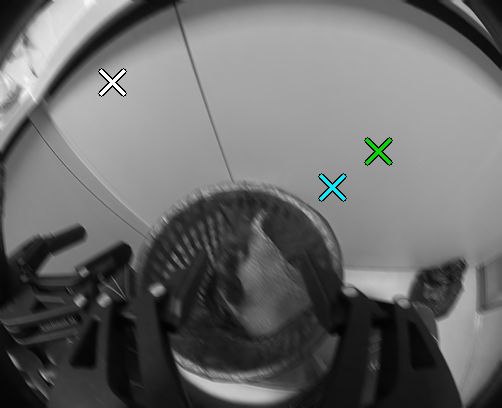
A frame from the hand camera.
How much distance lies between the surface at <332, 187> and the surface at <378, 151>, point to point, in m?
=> 0.088 m
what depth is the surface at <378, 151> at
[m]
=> 0.182 m
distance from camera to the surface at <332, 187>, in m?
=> 0.256 m
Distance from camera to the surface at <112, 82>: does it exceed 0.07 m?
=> yes
